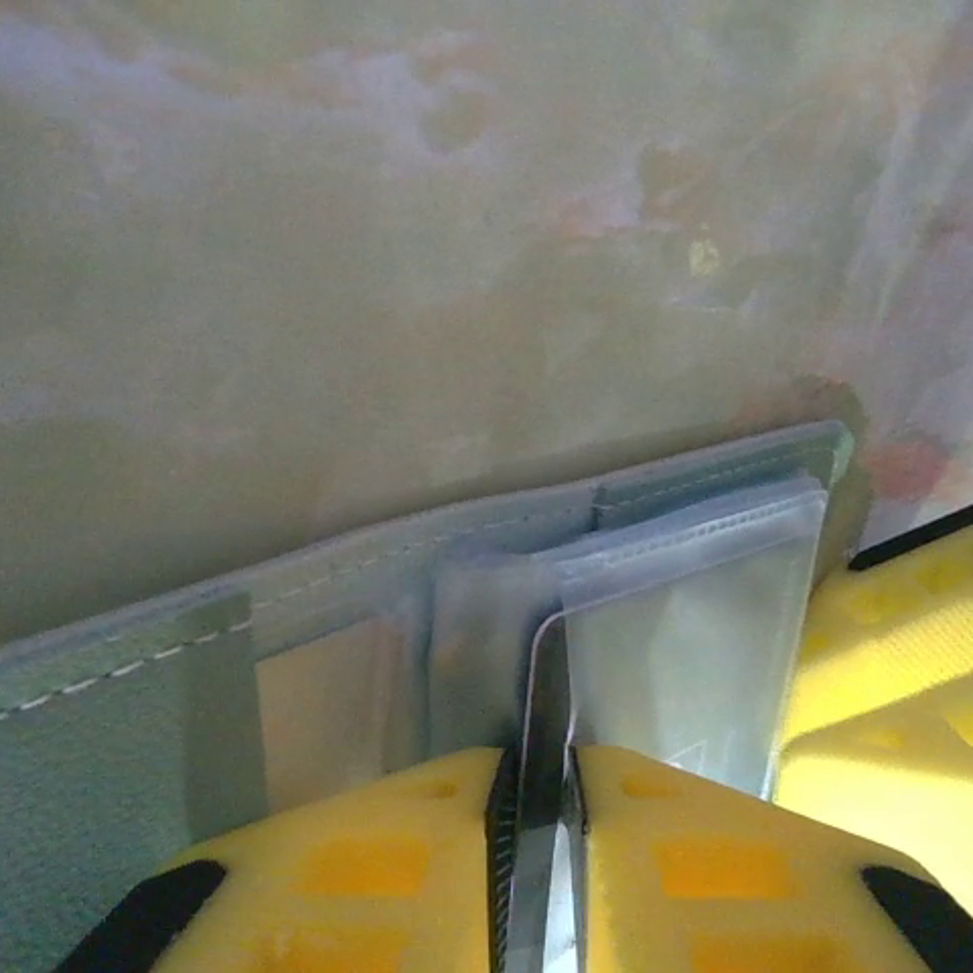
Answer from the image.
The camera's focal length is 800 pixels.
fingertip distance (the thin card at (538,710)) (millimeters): 5
